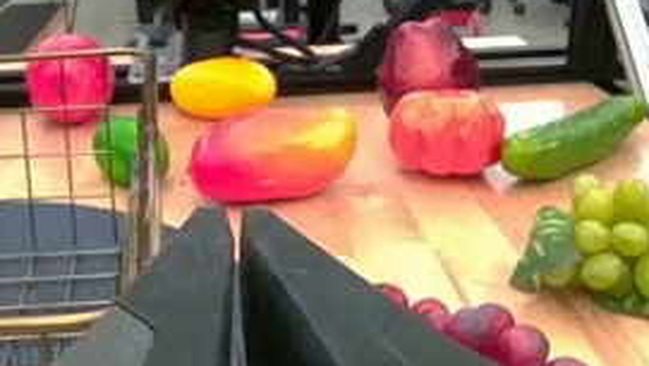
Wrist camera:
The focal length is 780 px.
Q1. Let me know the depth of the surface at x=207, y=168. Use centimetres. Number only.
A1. 52.2

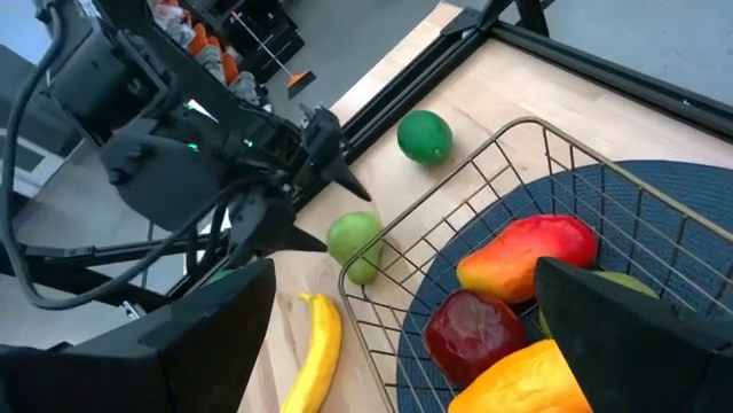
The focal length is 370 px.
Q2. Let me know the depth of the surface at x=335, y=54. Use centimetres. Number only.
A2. 284.2

